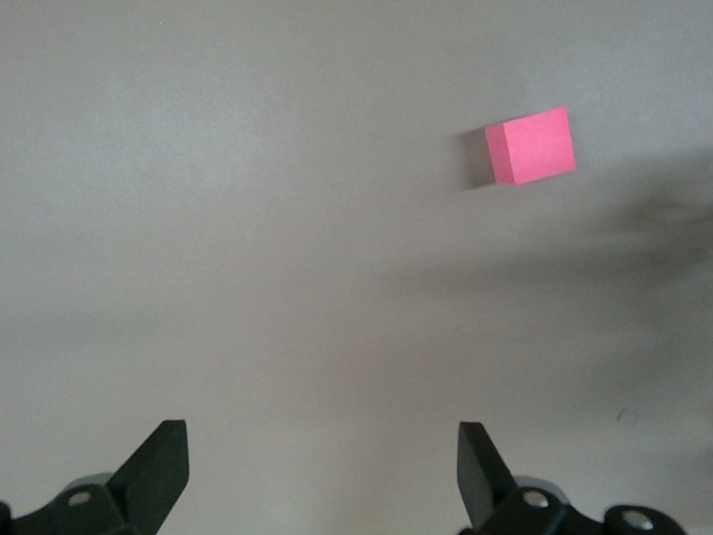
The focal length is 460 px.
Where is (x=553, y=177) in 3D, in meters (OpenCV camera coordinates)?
(0.212, -0.097, 0.497)

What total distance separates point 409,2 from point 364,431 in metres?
0.48

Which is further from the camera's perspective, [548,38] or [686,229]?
[686,229]

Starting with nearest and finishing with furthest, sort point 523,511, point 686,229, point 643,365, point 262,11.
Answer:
point 523,511 < point 262,11 < point 686,229 < point 643,365

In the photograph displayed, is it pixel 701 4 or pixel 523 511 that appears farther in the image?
pixel 701 4

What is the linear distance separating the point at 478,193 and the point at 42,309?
0.51m

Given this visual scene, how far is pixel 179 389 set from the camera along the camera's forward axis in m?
0.55

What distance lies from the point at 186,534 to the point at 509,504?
0.64 metres

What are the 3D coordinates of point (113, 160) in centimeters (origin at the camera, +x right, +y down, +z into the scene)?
(-25.9, -11.4, 48.6)

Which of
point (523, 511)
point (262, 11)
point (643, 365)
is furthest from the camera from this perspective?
point (643, 365)

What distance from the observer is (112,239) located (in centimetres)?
50.5

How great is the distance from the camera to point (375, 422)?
0.56 meters

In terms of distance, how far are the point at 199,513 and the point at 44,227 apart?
15.86 inches

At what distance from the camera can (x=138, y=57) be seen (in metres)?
0.46

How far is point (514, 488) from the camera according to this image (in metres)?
0.11

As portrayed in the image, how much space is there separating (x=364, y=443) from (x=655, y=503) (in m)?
0.39

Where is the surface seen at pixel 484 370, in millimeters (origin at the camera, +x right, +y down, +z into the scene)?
(153, 124, 550)

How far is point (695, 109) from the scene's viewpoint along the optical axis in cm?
48.3

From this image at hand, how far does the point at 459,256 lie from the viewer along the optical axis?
0.52m

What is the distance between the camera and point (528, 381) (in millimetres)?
554

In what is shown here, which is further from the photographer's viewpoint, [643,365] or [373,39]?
[643,365]

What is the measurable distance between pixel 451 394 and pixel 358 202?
25.8cm

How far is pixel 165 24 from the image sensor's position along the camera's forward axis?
0.46 m
